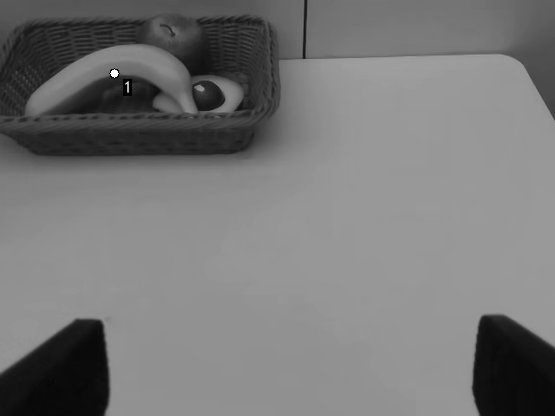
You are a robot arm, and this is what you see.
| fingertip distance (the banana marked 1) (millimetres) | 438 |
